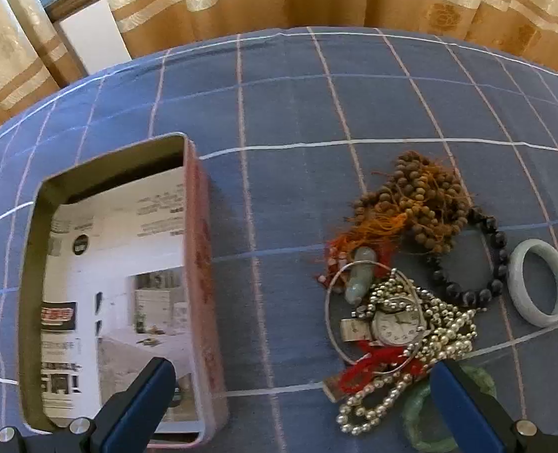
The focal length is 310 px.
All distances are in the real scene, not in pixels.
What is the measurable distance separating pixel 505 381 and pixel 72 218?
38.0 centimetres

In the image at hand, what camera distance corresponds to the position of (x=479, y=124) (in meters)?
0.255

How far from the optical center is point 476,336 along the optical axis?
170 mm

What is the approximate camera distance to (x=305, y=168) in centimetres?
23.9

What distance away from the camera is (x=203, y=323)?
0.533 feet

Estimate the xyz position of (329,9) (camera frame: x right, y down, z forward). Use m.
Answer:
(0.107, -0.537, 0.605)

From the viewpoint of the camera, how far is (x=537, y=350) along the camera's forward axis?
0.519 feet

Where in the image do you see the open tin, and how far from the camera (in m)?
(198, 277), 0.171 m

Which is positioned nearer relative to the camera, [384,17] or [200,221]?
[200,221]

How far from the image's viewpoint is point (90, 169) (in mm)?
216

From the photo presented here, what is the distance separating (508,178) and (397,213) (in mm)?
140

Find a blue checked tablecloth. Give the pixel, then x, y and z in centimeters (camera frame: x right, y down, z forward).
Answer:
[289, 93], at (0.8, -12.9, 27.8)

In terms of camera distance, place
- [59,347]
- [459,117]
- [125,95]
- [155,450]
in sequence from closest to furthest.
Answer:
[155,450] < [59,347] < [459,117] < [125,95]

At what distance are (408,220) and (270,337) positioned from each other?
4.69 inches

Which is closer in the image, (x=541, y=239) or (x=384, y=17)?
(x=541, y=239)

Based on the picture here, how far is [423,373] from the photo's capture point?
15.5 centimetres

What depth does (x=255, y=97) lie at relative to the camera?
0.916ft

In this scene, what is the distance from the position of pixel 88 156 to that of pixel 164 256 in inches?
6.33

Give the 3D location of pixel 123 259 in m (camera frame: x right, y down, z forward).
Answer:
(-0.122, 0.022, 0.216)
